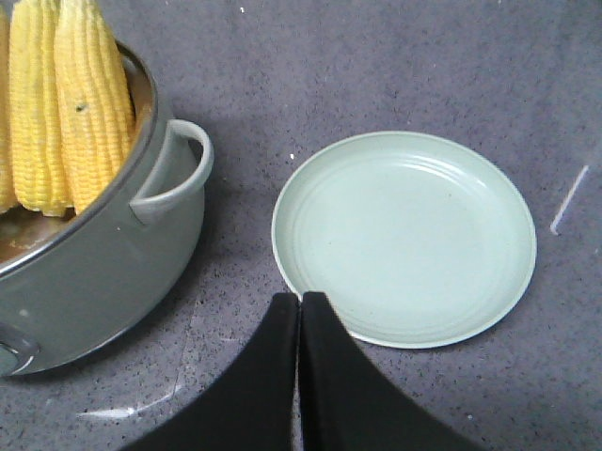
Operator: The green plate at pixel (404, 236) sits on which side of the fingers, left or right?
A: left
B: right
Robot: B
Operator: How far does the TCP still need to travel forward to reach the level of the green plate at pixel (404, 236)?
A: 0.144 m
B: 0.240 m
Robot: B
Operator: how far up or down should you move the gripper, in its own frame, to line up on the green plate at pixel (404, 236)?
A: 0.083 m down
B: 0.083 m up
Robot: A
